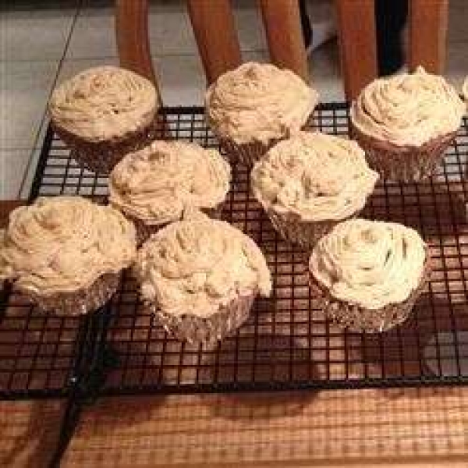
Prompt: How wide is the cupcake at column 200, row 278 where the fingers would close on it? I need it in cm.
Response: 8 centimeters

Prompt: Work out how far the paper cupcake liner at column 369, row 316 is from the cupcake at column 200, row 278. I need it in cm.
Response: 10 centimeters

